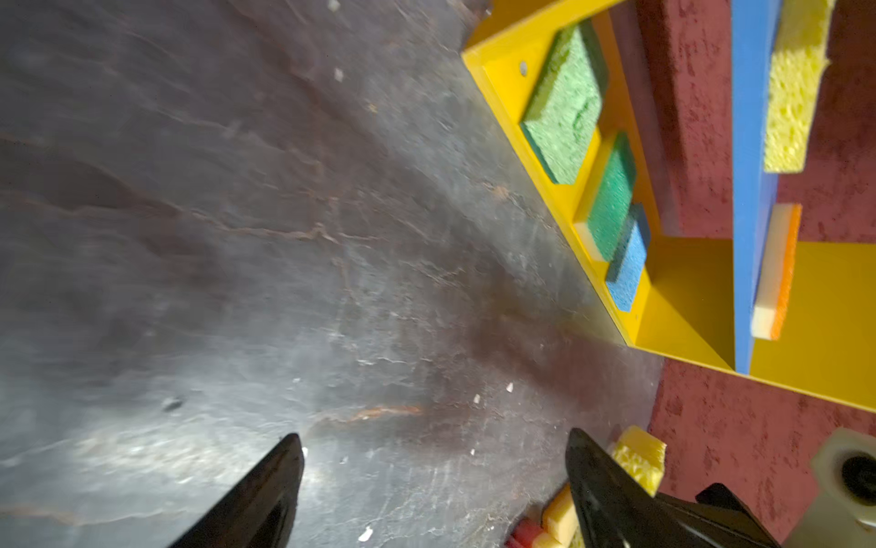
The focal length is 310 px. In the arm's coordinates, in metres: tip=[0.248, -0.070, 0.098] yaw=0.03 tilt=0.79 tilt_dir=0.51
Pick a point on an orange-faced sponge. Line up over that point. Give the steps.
Orange-faced sponge: pixel (780, 250)
Where the gripper would land: (314, 358)
Offset right in the image: about 0.396 m
Offset up in the image: about 0.042 m
Image right, in the arm's axes = (cos(yaw), sin(yaw)) = (cos(0.03), sin(0.03)) = (1.000, 0.030)
Image up, in the arm's axes = (-sin(yaw), cos(yaw)) = (-0.030, 1.000)
Move = offset right * image right + offset up * image up = 0.396 * (1.000, 0.030) + 0.042 * (-0.030, 1.000) = (0.395, 0.054) m
Goal = tip + move = (0.248, -0.070) + (0.395, 0.054) = (0.643, -0.016) m
Length of the move = sqrt(0.395^2 + 0.054^2) = 0.399 m
Lined up before moving (within 0.02 m)? 0.399 >= 0.02, so no
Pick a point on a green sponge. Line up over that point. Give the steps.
Green sponge: pixel (564, 109)
Where the gripper would land: (314, 358)
Offset right in the image: about 0.190 m
Offset up in the image: about 0.148 m
Image right, in the arm's axes = (cos(yaw), sin(yaw)) = (cos(0.03), sin(0.03)) = (1.000, 0.030)
Image up, in the arm's axes = (-sin(yaw), cos(yaw)) = (-0.030, 1.000)
Move = offset right * image right + offset up * image up = 0.190 * (1.000, 0.030) + 0.148 * (-0.030, 1.000) = (0.186, 0.154) m
Goal = tip + move = (0.248, -0.070) + (0.186, 0.154) = (0.434, 0.084) m
Length of the move = sqrt(0.186^2 + 0.154^2) = 0.241 m
Lined up before moving (within 0.02 m)? 0.241 >= 0.02, so no
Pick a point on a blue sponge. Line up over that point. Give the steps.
Blue sponge: pixel (625, 269)
Where the gripper would land: (314, 358)
Offset right in the image: about 0.387 m
Offset up in the image: about 0.013 m
Image right, in the arm's axes = (cos(yaw), sin(yaw)) = (cos(0.03), sin(0.03)) = (1.000, 0.030)
Image up, in the arm's axes = (-sin(yaw), cos(yaw)) = (-0.030, 1.000)
Move = offset right * image right + offset up * image up = 0.387 * (1.000, 0.030) + 0.013 * (-0.030, 1.000) = (0.387, 0.025) m
Goal = tip + move = (0.248, -0.070) + (0.387, 0.025) = (0.635, -0.045) m
Length of the move = sqrt(0.387^2 + 0.025^2) = 0.388 m
Lined up before moving (within 0.02 m)? 0.388 >= 0.02, so no
